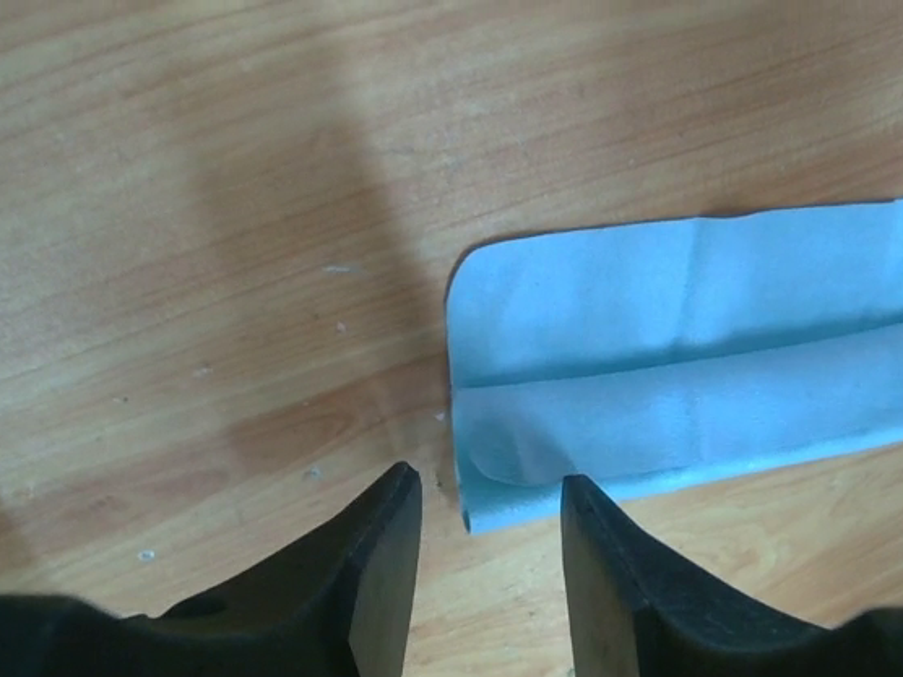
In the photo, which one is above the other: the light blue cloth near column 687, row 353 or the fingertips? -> The light blue cloth near column 687, row 353 appears above the fingertips in the photo.
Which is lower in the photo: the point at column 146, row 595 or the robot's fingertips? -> In the photo, the point at column 146, row 595 appears lower than the robot's fingertips.
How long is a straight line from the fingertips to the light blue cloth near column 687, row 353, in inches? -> Estimated at 2.3 inches.
